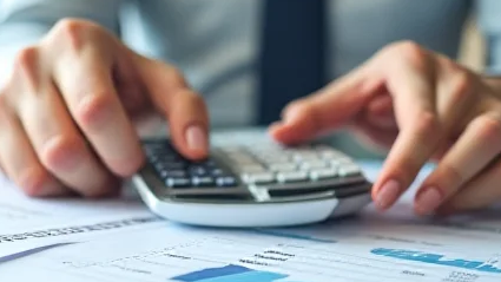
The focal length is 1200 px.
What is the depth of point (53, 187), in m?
0.62
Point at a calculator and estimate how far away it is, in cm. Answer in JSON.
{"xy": [251, 184], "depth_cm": 57.8}
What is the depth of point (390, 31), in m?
0.94
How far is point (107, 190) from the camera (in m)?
0.63
